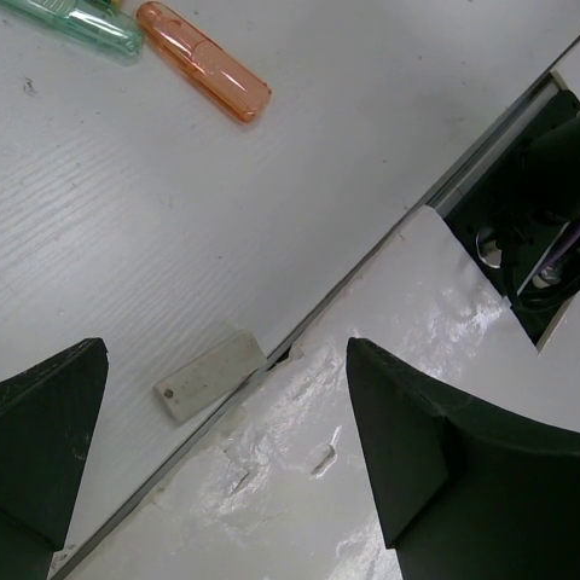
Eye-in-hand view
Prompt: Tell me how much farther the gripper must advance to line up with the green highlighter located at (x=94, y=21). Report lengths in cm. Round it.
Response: 18 cm

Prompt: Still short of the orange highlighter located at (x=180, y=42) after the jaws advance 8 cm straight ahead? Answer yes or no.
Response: Yes

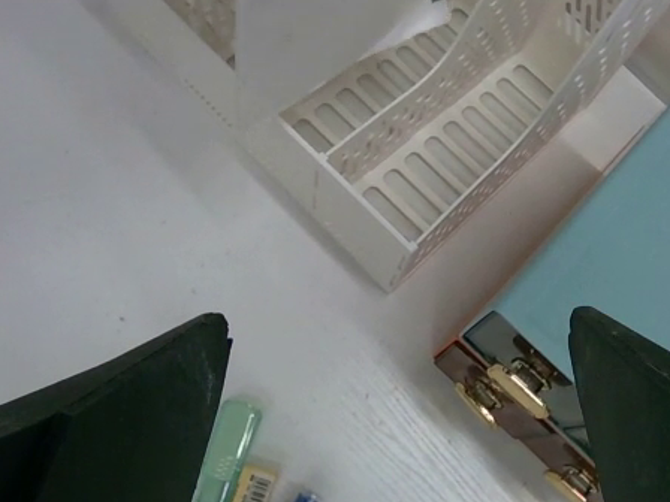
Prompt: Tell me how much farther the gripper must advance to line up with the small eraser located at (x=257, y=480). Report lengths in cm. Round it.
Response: 4 cm

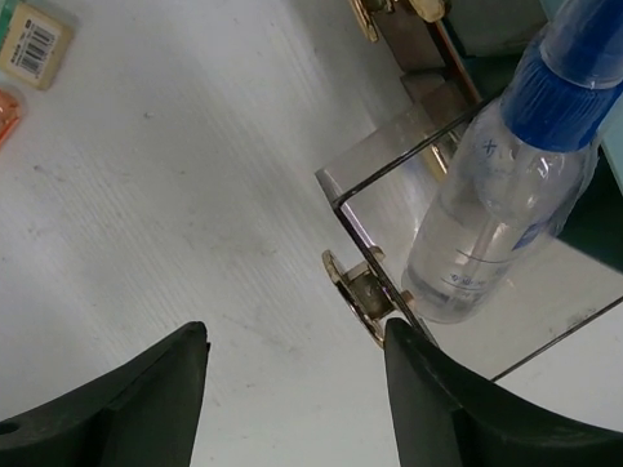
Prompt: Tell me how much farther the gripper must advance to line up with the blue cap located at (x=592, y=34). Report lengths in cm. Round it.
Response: 1 cm

